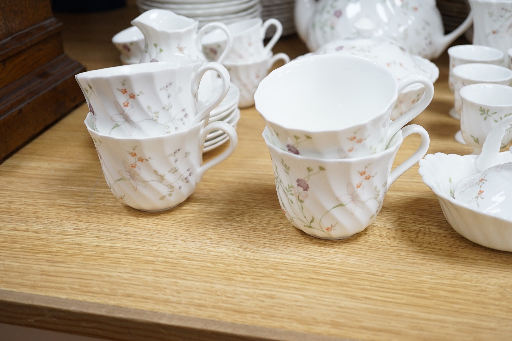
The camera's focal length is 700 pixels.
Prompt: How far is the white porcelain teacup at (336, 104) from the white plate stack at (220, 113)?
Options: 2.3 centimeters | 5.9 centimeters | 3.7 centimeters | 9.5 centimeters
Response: 9.5 centimeters

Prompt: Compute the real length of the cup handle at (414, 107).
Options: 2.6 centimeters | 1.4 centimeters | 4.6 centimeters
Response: 4.6 centimeters

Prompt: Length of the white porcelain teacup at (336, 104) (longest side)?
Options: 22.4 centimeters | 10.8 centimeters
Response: 10.8 centimeters

